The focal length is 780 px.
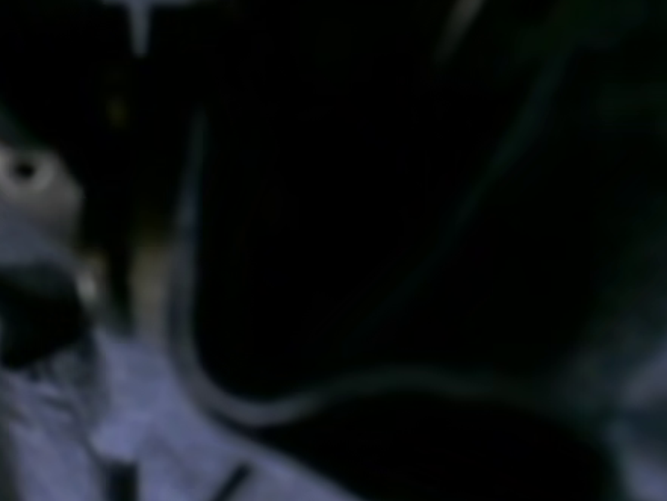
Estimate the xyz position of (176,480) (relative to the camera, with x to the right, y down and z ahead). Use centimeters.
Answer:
(-4.9, 7.3, 24.5)

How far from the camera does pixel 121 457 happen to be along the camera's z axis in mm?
247

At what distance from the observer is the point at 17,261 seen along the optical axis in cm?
24.9

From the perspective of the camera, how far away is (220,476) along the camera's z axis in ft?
0.769

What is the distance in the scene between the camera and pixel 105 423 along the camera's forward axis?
234mm

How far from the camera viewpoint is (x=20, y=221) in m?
0.244

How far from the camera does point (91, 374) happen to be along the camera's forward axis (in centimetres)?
22.7

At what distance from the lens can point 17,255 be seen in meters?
0.248

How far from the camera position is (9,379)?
24.5cm

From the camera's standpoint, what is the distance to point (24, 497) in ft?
0.929
